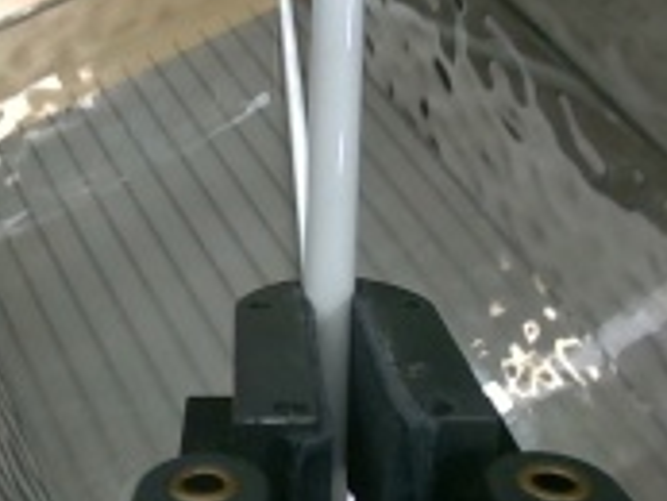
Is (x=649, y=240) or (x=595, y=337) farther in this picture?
(x=595, y=337)

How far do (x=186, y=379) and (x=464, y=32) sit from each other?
11.9 cm

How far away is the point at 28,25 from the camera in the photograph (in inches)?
10.43

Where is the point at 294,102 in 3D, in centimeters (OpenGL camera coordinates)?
(-1.3, 4.9, -27.9)

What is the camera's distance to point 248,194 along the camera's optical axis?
0.855ft

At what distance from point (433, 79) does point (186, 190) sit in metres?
0.082

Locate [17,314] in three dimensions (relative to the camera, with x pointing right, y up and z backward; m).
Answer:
(-0.094, -0.019, -0.240)

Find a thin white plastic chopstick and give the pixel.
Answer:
(333,102)

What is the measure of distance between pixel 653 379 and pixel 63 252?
170 mm

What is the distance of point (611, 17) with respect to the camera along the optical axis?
0.753ft

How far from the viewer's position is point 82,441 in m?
0.220

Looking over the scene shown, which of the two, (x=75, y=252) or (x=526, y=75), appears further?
(x=75, y=252)

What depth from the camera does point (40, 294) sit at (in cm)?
24.3

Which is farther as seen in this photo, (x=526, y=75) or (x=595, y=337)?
(x=595, y=337)

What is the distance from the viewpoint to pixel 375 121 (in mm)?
278

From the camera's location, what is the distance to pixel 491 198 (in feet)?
0.829

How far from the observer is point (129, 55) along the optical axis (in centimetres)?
29.1

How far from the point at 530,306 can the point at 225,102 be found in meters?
0.118
